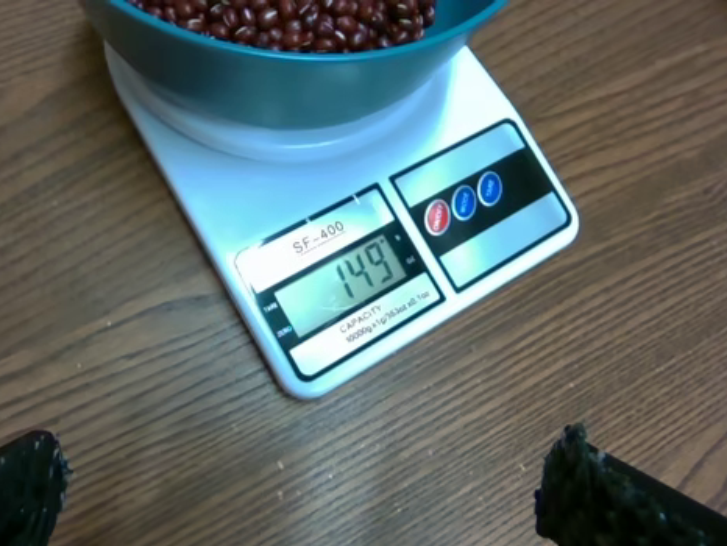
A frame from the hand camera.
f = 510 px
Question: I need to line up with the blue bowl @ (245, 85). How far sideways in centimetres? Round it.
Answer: Left by 2 cm

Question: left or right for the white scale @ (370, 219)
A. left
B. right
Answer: B

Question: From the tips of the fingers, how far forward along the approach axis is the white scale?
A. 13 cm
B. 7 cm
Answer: A

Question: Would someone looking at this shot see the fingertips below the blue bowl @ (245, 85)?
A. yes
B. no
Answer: A

